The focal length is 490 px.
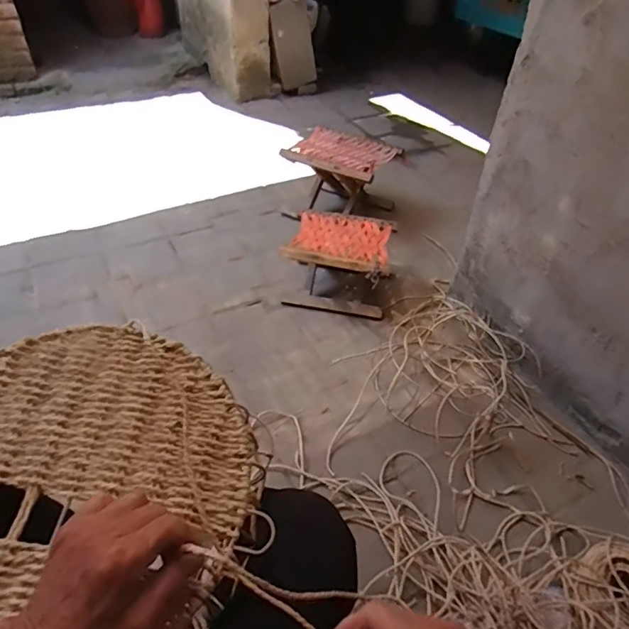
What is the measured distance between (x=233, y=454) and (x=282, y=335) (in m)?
0.903

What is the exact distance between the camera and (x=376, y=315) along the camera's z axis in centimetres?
135.6

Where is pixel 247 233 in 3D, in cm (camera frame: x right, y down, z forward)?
(-22.1, -26.5, 162.5)

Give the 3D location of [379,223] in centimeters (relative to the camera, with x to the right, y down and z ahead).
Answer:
(18.2, -25.3, 138.3)

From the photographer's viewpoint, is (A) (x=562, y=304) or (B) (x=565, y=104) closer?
(B) (x=565, y=104)

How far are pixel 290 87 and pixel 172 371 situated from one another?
249.4 centimetres

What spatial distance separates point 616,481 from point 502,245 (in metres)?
0.571

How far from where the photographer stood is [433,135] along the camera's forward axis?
2.469 m

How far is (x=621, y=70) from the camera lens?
32.25 inches

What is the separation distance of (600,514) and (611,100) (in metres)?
0.789

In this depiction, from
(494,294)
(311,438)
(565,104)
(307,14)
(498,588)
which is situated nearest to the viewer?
(498,588)

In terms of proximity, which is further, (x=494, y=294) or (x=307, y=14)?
(x=307, y=14)

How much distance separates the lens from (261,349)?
4.213ft

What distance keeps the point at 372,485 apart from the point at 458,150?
5.766ft

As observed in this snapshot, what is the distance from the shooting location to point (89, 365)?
1.498ft

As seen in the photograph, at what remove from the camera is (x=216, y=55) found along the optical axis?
253.4 cm

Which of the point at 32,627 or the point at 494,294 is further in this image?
the point at 494,294

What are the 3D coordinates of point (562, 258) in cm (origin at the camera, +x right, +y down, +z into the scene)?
(51.7, -11.6, 102.9)

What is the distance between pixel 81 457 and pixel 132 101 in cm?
246.0

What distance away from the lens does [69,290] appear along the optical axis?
55.99 inches

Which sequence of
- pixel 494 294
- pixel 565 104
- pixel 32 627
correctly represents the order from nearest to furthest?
pixel 32 627
pixel 565 104
pixel 494 294

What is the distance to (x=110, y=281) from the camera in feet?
4.733

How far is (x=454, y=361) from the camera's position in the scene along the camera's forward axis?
4.167ft
